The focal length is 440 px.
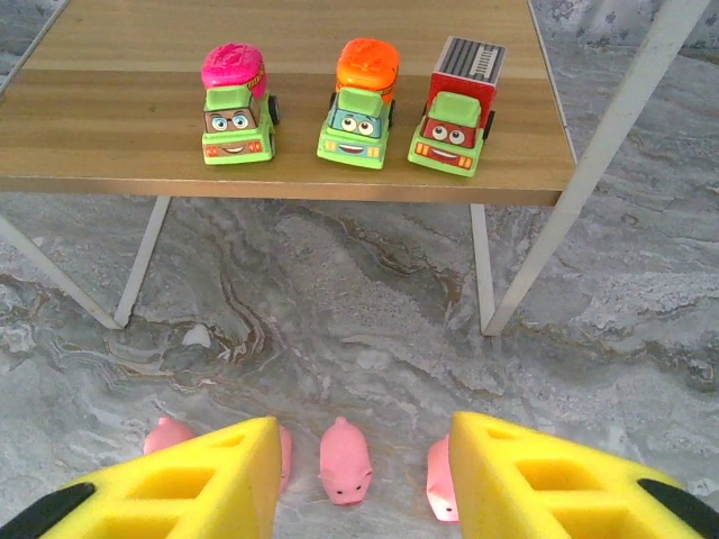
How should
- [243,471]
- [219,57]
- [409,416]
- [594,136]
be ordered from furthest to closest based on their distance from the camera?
1. [409,416]
2. [219,57]
3. [594,136]
4. [243,471]

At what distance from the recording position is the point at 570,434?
29.2cm

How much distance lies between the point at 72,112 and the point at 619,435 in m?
0.379

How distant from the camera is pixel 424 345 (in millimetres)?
326

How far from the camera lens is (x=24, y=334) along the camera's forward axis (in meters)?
0.333

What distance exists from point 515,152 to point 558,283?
18.5 cm

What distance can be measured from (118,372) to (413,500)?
0.225 metres

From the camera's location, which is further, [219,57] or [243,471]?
[219,57]

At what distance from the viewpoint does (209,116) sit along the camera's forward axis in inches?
7.08

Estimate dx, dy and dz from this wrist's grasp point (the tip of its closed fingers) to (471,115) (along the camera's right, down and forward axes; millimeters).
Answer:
(43, -97, 81)

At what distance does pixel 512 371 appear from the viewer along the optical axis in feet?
1.034

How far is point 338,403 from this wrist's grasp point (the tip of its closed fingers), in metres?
0.219

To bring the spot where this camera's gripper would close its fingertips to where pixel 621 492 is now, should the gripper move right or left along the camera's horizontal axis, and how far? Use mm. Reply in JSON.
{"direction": "right", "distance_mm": 35}

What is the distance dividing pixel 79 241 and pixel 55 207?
52 millimetres

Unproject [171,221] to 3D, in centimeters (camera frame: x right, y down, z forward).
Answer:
(-16.8, -4.3, 38.7)

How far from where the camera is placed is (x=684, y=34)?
12.7cm

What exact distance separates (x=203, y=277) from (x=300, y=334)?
9.6 centimetres

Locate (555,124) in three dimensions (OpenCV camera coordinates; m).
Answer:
(0.095, -0.071, 0.212)

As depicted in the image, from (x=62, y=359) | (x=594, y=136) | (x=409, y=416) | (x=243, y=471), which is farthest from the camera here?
(x=62, y=359)

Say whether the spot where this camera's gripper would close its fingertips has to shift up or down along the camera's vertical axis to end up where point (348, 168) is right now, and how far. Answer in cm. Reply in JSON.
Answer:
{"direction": "up", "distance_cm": 8.1}

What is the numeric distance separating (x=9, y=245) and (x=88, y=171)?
253mm

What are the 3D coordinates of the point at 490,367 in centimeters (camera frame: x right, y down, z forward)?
(9.3, 7.1, 31.6)

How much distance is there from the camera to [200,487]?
72mm

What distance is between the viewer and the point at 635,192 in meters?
0.400

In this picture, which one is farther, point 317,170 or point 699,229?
point 699,229

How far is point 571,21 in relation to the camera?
1.727 ft

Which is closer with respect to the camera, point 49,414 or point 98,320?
point 49,414
